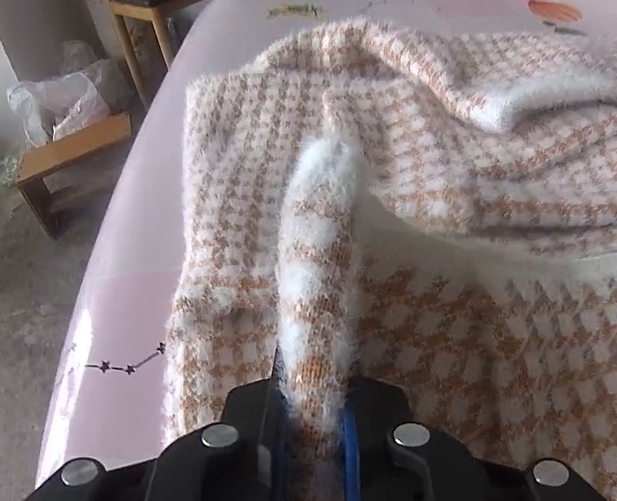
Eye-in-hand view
What's the straight distance from the point at <569, 24> over to the pale pink bed sheet @ <136, 257>? Answer in inches.
about 18.3in
I'd like the distance from the camera to the point at <584, 126>. Answer in inches.
about 7.8in
What is the distance between the camera and the pale pink bed sheet @ <136, 257>? Answer in inches.
about 9.1in
Say how far the point at <556, 124> is from the point at <280, 82>. Answer in inches.
about 6.6in
Estimate the distance that separates the point at <584, 126> and the point at <144, 23>. Answer in inches.
about 56.8in
Which is at a greater distance from the camera, the point at <585, 442> or the point at <280, 82>?
the point at <280, 82>
